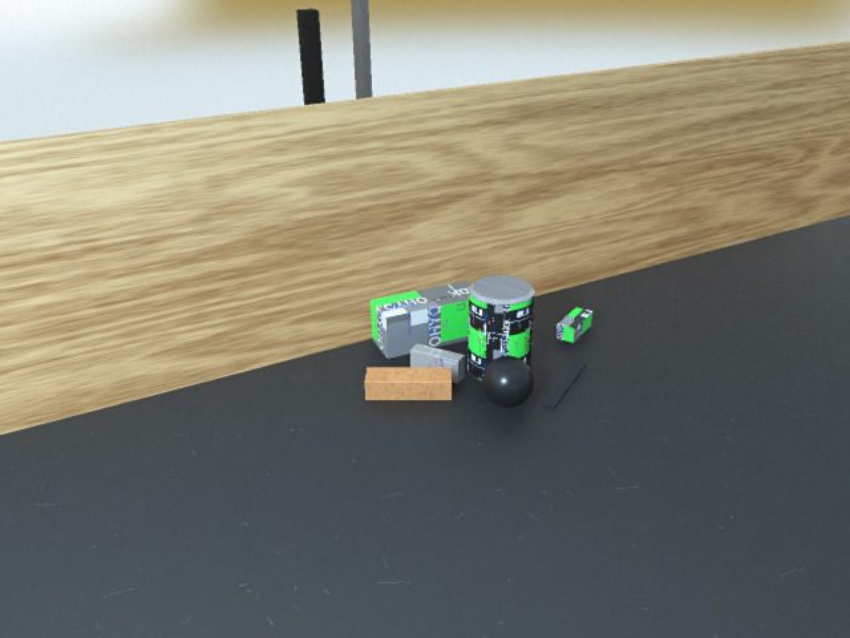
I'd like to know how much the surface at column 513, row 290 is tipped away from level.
0 degrees
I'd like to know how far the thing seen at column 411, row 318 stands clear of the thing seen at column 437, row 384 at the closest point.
6 centimetres
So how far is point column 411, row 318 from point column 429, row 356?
6 centimetres
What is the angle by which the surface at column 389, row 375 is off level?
1 degree
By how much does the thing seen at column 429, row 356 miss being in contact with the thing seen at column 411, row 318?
3 centimetres
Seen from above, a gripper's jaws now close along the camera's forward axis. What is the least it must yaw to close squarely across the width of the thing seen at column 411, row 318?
24 degrees
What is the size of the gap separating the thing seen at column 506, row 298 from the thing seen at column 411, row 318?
5 centimetres
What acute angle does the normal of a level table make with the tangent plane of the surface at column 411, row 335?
0 degrees
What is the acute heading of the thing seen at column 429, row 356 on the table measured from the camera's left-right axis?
28 degrees
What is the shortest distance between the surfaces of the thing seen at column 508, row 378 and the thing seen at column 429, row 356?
4 centimetres
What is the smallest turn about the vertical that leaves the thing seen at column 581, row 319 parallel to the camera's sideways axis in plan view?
56 degrees
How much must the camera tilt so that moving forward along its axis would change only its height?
63 degrees
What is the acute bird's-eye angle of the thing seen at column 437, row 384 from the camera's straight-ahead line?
88 degrees
